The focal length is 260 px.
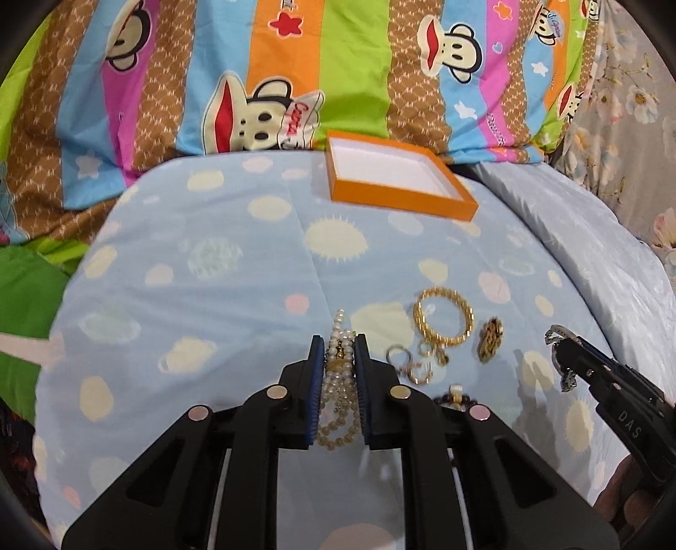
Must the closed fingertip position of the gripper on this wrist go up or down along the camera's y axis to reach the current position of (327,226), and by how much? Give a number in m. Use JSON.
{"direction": "up", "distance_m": 0.086}

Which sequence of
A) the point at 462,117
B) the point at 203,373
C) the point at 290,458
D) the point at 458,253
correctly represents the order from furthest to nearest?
the point at 462,117, the point at 458,253, the point at 203,373, the point at 290,458

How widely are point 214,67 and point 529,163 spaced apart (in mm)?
880

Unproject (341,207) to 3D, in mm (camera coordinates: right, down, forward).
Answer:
(4, -79, 301)

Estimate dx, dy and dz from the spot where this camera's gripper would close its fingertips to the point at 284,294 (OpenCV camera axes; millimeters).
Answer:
(-43, -19, 74)

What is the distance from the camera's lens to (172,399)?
0.431ft

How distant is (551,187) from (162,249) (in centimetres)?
85.0

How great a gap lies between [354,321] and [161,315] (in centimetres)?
15.5

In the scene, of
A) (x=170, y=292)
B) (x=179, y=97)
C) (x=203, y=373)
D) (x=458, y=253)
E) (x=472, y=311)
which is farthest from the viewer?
(x=179, y=97)

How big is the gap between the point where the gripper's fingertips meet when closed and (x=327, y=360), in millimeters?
14

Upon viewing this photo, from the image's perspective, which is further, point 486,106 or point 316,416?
point 486,106

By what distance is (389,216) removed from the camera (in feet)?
1.004

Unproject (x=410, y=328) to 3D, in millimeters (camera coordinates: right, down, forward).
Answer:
(59, 44, 202)

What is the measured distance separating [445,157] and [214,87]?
0.470m

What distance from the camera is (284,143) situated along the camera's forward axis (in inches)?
15.81

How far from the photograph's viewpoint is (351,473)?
124mm

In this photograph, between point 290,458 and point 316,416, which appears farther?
point 290,458

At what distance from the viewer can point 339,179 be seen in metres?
0.287

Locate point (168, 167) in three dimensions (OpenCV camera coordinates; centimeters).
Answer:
(-26.6, -16.8, 32.2)

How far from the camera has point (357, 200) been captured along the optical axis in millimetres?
307

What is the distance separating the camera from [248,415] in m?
0.065

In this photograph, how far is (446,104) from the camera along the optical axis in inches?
18.13

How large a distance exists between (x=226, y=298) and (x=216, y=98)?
0.369 metres

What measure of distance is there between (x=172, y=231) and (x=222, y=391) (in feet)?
0.583

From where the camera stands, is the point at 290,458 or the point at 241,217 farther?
the point at 241,217

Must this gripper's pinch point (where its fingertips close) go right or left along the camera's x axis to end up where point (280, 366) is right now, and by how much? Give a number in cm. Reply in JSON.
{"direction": "left", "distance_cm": 3.9}

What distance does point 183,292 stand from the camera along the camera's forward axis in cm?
18.8
